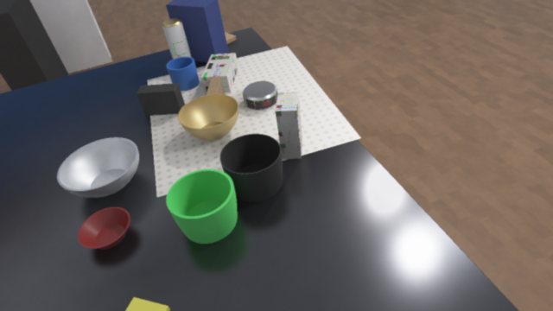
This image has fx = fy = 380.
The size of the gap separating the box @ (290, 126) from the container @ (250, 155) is 2.3 centimetres.
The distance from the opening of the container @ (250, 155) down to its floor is 7.1 centimetres.
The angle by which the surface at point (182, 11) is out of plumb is 0 degrees.
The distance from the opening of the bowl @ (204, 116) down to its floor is 5.6 centimetres.
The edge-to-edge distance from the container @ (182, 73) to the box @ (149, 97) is 6.9 centimetres.
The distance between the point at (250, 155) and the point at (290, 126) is 10.1 centimetres.
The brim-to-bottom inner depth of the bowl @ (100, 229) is 2.5 centimetres.
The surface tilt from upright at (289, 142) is 0 degrees.
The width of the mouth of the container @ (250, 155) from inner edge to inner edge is 10.7 centimetres.
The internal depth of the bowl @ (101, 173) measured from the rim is 5.3 centimetres.
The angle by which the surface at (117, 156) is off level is 49 degrees.
